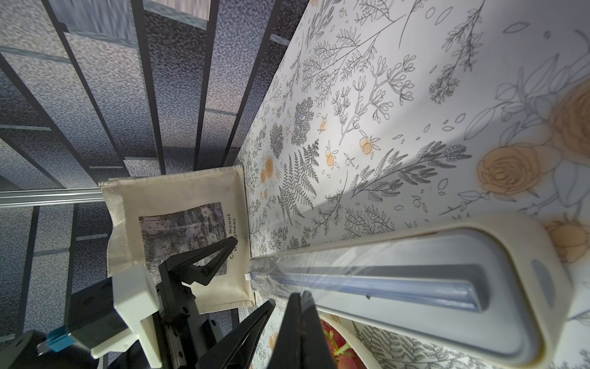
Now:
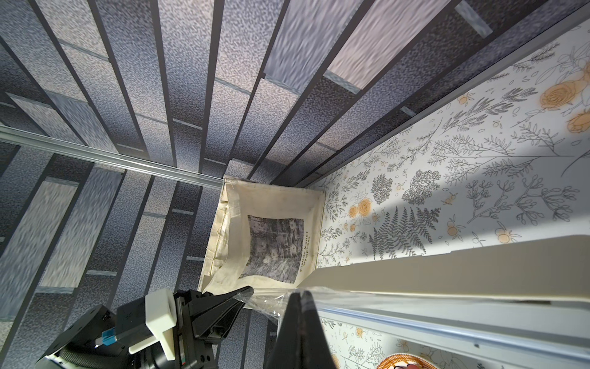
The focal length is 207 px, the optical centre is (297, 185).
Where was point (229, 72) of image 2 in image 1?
[9, 33]
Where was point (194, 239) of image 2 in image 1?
hidden
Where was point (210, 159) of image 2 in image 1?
[97, 166]
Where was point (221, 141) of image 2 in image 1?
[91, 140]
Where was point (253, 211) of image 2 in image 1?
[148, 210]
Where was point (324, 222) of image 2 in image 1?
[247, 198]
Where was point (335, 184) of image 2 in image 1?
[247, 153]
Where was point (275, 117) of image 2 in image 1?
[131, 88]
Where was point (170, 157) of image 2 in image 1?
[44, 178]
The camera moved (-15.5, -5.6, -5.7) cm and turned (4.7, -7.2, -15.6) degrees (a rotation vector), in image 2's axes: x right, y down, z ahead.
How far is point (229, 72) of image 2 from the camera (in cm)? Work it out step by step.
Same point in image 1: (9, 33)
Lens distortion: small, but non-square pixels can throw off triangulation
Estimated depth ≈ 39.3 cm
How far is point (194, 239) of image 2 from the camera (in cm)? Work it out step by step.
Same point in image 1: hidden, so can't triangulate
Estimated depth ≈ 78.2 cm
